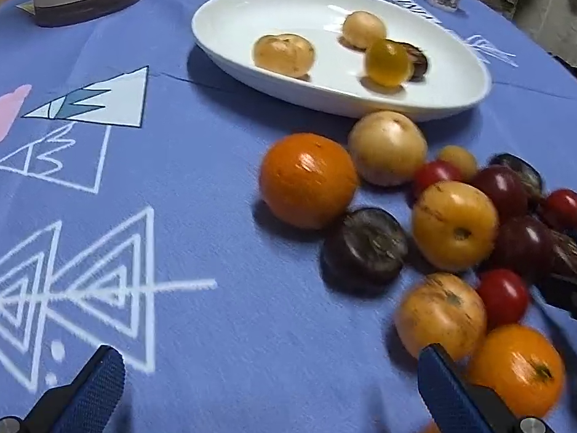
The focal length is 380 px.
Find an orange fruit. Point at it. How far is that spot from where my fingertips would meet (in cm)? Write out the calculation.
Where the fingertips would meet: at (270, 341), depth ≈ 13.1 cm
Orange fruit: at (309, 180), depth ≈ 16.4 cm
Ahead = object depth - fingertip depth = 16.4 - 13.1 = 3.3 cm
Right of the fingertips ≈ 1.7 cm
Down from the fingertips ≈ -6.2 cm
Total distance = √(ahead² + right² + down²) = √(3.3² + 1.7² + (-6.2)²) = 7.2 cm
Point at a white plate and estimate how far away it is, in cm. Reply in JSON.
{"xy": [227, 24], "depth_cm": 30.4}
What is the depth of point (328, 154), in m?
0.170
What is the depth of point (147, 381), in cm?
13.9
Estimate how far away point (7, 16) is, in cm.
39.2
